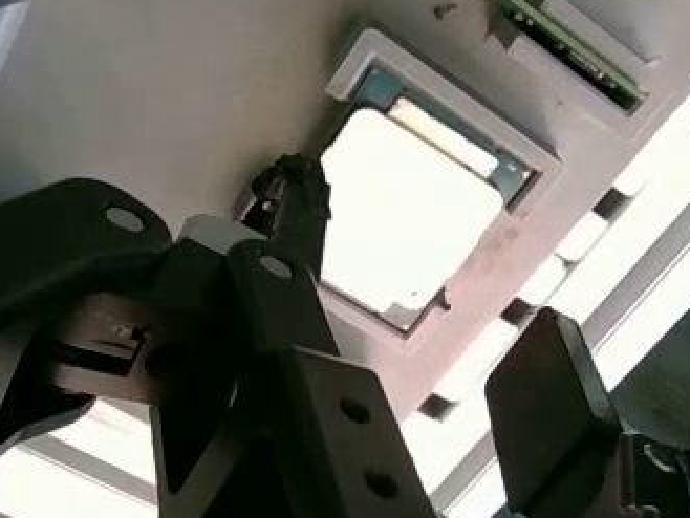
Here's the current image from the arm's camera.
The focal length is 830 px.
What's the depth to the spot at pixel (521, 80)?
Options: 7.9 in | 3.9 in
7.9 in
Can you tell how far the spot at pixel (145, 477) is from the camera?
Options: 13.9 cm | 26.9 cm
26.9 cm
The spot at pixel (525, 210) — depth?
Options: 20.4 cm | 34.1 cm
20.4 cm
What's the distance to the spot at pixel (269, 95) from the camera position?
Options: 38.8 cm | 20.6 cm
20.6 cm
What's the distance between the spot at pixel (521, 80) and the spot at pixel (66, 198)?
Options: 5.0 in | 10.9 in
5.0 in
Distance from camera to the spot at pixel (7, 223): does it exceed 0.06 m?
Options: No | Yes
Yes
